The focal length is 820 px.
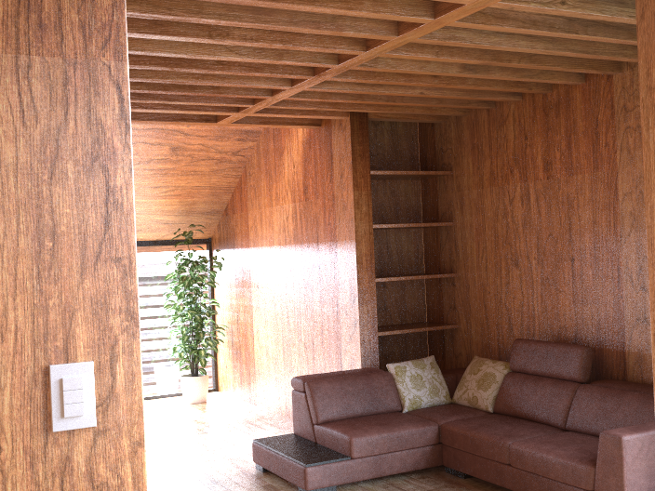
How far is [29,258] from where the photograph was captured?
1.54 metres

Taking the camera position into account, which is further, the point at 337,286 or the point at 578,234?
the point at 337,286

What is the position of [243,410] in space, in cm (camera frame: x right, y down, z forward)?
(-74, 146, 726)

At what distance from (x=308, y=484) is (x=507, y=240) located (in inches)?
84.5

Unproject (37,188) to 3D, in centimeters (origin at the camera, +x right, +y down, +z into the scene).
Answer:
(-55, -11, 155)

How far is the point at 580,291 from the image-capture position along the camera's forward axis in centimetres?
499

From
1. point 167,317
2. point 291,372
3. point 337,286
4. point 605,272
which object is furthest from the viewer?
point 167,317

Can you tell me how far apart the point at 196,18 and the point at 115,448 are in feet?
6.75

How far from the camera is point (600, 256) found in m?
4.84

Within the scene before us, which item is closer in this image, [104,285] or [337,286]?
[104,285]

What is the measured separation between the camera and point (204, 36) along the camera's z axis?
352 cm

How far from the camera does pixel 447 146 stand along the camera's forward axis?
6.14 meters

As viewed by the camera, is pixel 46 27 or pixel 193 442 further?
pixel 193 442

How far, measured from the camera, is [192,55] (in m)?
3.79

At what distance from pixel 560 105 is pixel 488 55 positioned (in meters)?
1.06

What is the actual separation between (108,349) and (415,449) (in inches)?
141

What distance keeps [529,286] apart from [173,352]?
3.72 metres

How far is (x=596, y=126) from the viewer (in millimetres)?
4827

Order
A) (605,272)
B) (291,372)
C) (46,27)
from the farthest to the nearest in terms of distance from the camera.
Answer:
(291,372), (605,272), (46,27)

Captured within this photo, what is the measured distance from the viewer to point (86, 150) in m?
1.60

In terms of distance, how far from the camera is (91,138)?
1.60 meters

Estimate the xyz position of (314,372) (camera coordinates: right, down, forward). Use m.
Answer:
(-0.10, 0.98, 6.36)

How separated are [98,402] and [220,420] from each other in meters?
5.40
